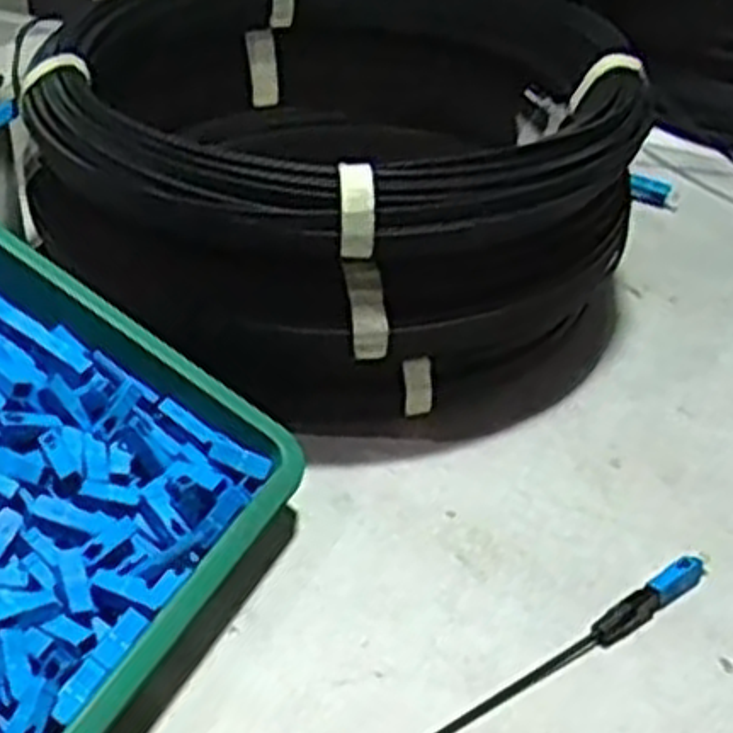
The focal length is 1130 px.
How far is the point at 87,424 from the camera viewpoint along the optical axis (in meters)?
0.445

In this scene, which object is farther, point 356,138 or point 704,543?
point 356,138

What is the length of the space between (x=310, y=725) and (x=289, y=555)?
84mm

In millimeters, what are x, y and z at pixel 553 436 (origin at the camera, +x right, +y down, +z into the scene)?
(86, 32, 523)

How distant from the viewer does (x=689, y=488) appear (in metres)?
0.496

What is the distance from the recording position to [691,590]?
0.441 m

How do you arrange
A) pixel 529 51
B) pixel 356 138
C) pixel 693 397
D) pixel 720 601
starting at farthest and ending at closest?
pixel 356 138 → pixel 529 51 → pixel 693 397 → pixel 720 601

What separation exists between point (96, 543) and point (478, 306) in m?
0.194

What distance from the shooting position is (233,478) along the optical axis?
44.6 cm

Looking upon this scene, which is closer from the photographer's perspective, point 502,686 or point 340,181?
point 502,686

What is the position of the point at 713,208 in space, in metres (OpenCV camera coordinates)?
(0.210, -0.095, 0.712)

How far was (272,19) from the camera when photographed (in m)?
0.667

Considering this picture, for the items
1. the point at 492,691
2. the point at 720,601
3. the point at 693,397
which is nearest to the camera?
the point at 492,691

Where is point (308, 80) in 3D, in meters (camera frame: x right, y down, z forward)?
(-0.035, -0.167, 0.683)

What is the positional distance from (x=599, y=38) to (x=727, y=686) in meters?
0.329

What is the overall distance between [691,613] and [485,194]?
18.3cm

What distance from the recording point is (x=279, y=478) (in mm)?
443

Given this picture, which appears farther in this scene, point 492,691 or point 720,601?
point 720,601

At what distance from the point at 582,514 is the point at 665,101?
369mm

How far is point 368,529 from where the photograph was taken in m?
0.471

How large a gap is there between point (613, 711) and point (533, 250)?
0.651 feet

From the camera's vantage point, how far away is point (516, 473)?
1.638 feet

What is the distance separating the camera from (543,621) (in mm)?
428
